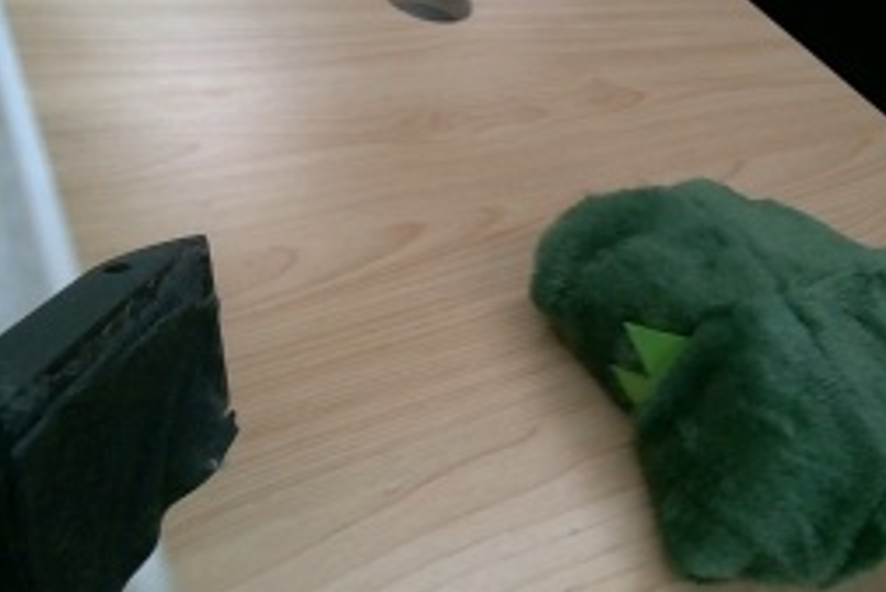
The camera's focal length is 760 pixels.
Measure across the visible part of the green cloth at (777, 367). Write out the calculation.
Actual size: about 13.2 cm
Opposite edges: (681, 183), (880, 561)
Apparent size = sqrt((880 - 681)^2 + (561 - 183)^2) = 427 px
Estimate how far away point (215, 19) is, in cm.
35.6
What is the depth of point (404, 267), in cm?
27.9
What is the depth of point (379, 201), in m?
0.300
